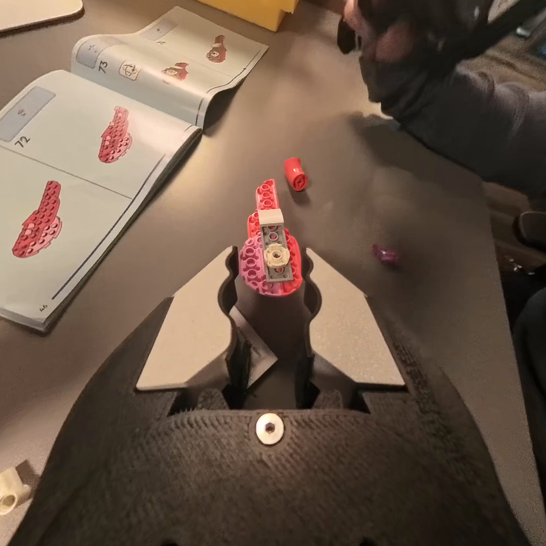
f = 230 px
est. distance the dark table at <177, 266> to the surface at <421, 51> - 27 centimeters
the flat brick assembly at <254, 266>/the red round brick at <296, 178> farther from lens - the red round brick
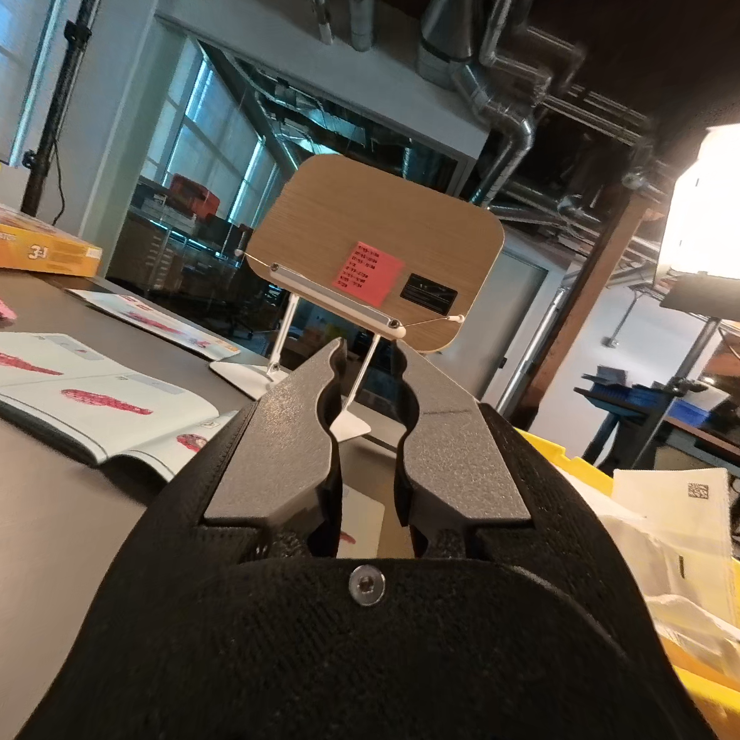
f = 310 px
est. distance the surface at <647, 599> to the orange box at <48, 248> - 78 centimeters
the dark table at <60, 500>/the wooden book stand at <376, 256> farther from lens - the wooden book stand
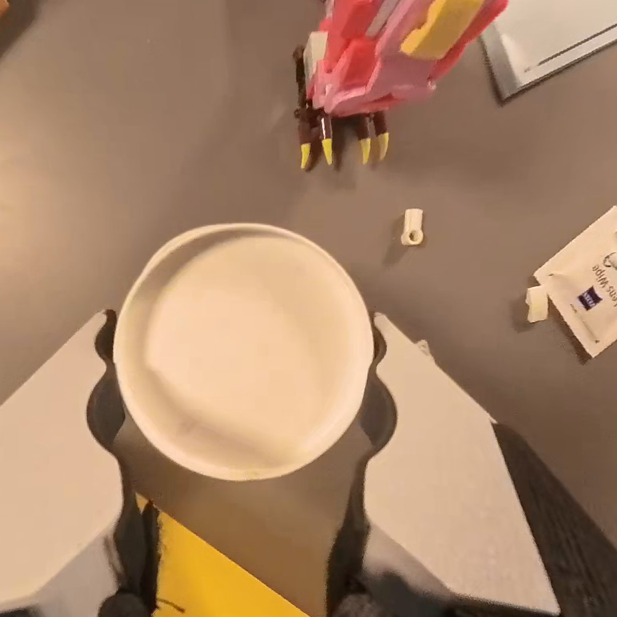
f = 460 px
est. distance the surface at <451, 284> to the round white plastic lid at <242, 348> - 15 centimeters
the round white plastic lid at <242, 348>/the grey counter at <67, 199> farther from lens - the grey counter
